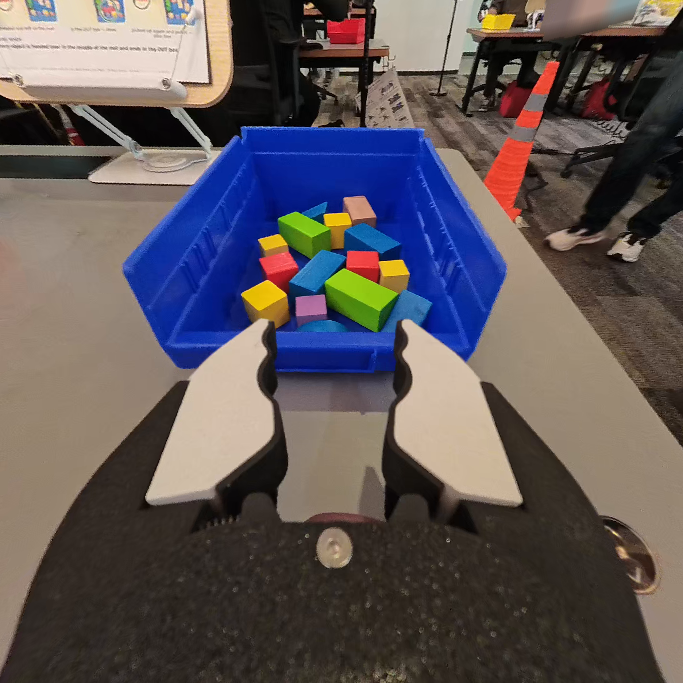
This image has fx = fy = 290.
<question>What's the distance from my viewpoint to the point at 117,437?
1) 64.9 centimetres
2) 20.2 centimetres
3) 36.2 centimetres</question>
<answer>2) 20.2 centimetres</answer>
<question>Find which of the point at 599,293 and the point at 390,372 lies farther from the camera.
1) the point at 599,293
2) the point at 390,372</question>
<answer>1) the point at 599,293</answer>
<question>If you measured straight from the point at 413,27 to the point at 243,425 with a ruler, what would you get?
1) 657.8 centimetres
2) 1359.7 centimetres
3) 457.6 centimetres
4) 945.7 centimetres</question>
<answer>1) 657.8 centimetres</answer>
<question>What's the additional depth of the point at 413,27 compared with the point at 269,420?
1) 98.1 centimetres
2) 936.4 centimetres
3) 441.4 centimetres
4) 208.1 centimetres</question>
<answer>3) 441.4 centimetres</answer>
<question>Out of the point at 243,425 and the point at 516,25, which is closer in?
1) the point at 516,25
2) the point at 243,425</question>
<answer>2) the point at 243,425</answer>
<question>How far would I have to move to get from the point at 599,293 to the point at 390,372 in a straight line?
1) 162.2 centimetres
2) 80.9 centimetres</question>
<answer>1) 162.2 centimetres</answer>
